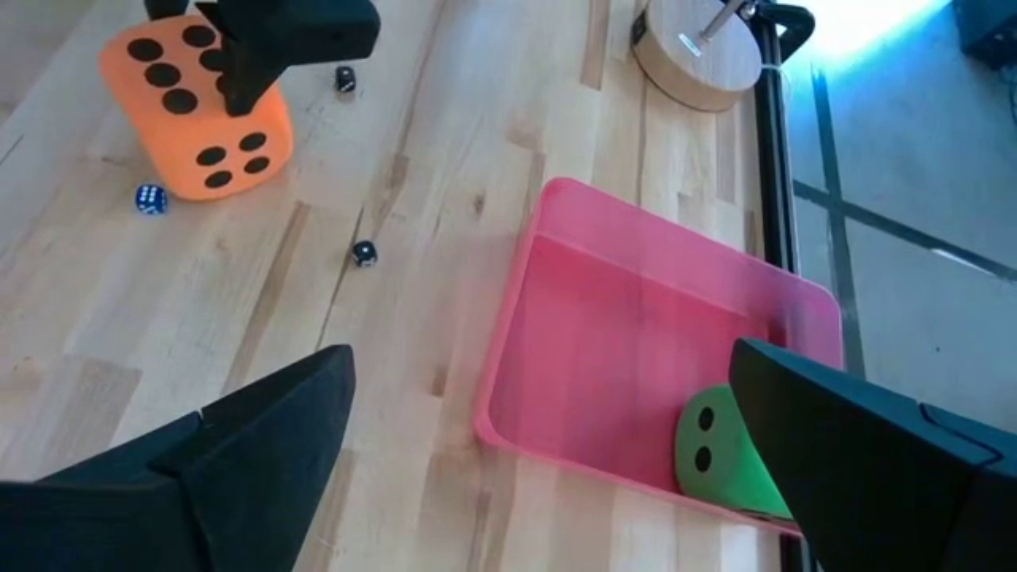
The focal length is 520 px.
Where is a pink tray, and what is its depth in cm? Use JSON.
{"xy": [633, 301], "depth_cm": 42.5}
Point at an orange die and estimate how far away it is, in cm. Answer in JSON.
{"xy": [216, 151], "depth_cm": 31.1}
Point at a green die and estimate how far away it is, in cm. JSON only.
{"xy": [722, 471], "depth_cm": 33.0}
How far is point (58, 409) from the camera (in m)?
0.28
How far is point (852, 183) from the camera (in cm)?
200.4
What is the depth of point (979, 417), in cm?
174.8
